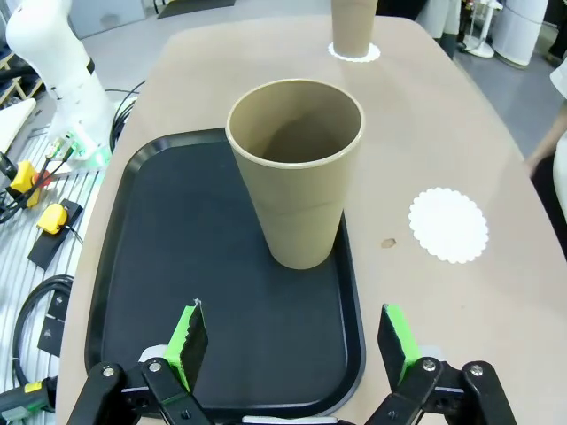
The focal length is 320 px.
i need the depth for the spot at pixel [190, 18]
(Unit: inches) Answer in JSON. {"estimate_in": 109.0}
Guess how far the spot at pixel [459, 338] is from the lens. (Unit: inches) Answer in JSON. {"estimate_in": 10.1}
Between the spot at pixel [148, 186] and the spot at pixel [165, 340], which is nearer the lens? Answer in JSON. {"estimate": "spot at pixel [165, 340]"}
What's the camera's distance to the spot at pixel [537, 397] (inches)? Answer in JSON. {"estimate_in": 8.3}
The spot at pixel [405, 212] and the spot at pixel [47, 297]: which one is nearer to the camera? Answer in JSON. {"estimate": "spot at pixel [405, 212]"}
